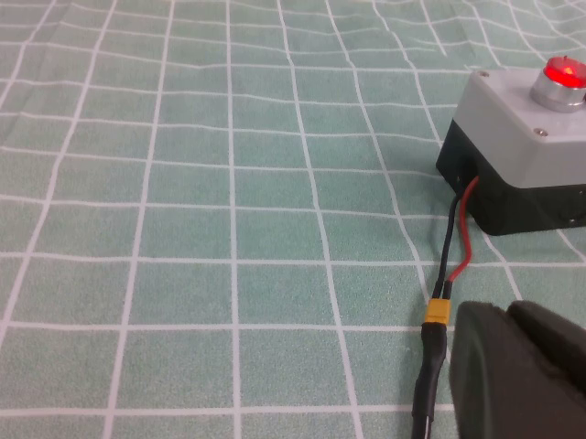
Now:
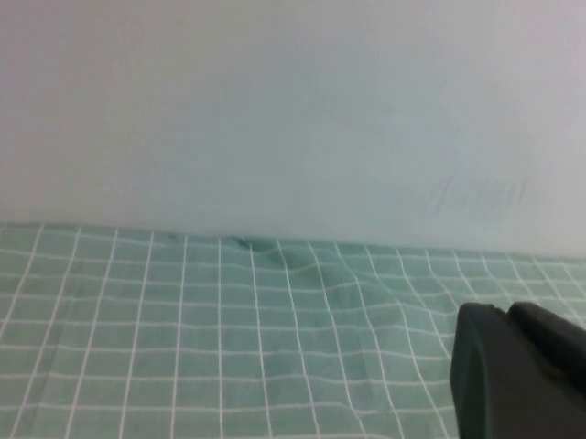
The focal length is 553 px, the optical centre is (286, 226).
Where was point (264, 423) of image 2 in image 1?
[339, 52]
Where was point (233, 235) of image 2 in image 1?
out of view
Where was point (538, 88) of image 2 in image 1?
out of view
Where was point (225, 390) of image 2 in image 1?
[288, 27]
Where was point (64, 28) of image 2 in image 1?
out of view
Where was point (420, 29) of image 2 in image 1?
out of view
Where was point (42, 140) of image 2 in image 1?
out of view
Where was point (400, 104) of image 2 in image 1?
out of view
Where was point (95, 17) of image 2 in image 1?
out of view
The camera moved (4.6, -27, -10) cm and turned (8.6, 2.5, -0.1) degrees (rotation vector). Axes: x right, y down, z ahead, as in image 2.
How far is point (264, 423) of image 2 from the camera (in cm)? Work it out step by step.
Same point in image 1: (339, 52)
Lens distortion: small
Without the rotation = (339, 52) rotated by (-8.6, -2.5, 0.1) degrees = (314, 140)
Parallax in y = 140 - 423 = -283 px
Pixels from centre = 140 - 226 = -86 px
Depth = (focal length × move down - pixels from centre × move ahead) / parallax = (553 × (-27) - (-86) × (-10)) / (-283) = (-14931 - 860) / (-283) = -15791 / (-283) = 55.8 cm
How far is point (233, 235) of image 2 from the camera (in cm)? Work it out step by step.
Same point in image 1: out of view, so can't triangulate
Depth by eye ≈ 82.3 cm
